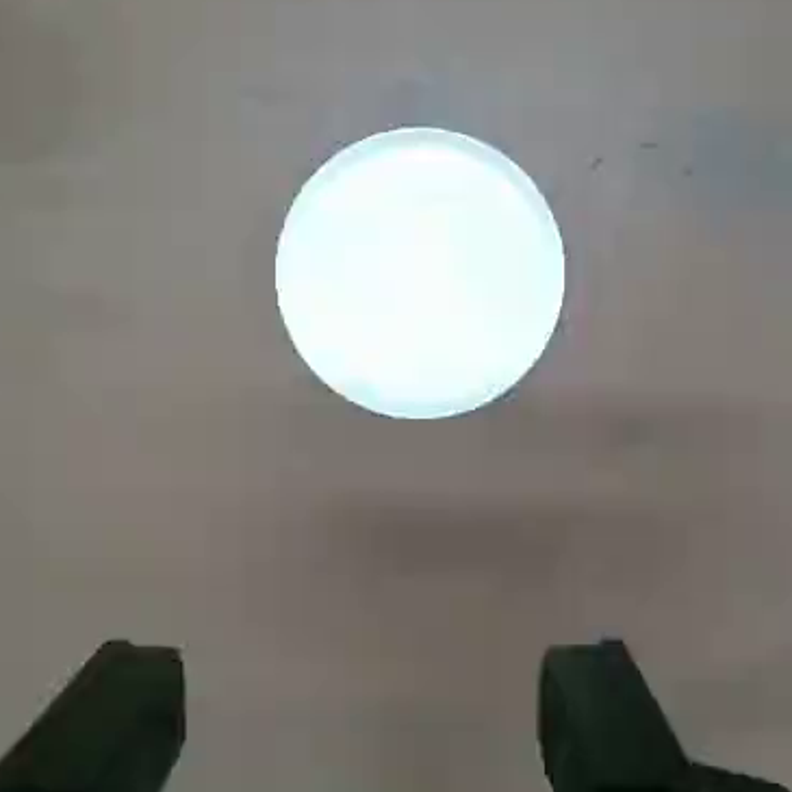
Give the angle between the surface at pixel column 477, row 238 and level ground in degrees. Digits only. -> 14
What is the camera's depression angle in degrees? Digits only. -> 79
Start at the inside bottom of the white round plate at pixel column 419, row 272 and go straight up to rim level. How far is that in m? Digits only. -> 0.019
